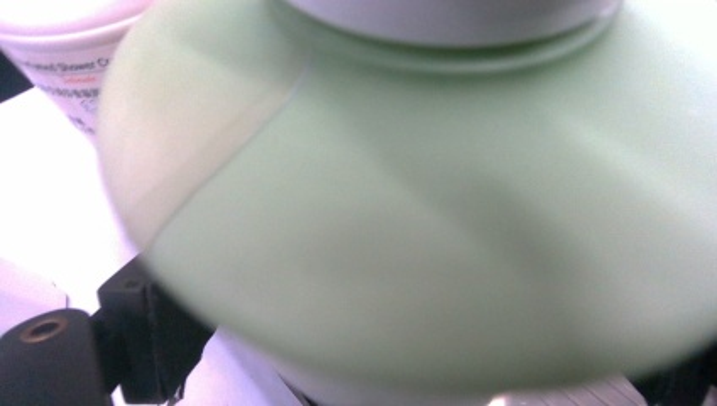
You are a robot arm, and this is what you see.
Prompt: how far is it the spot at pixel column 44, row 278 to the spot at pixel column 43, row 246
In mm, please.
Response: about 26 mm

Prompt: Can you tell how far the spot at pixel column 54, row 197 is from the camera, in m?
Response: about 0.264 m

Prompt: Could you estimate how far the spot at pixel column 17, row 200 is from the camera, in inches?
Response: about 10.4 in

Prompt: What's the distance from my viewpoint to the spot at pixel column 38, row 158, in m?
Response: about 0.285 m

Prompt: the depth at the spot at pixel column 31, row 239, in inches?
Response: about 9.7 in

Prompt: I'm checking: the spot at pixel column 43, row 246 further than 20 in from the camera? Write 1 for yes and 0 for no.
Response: 0

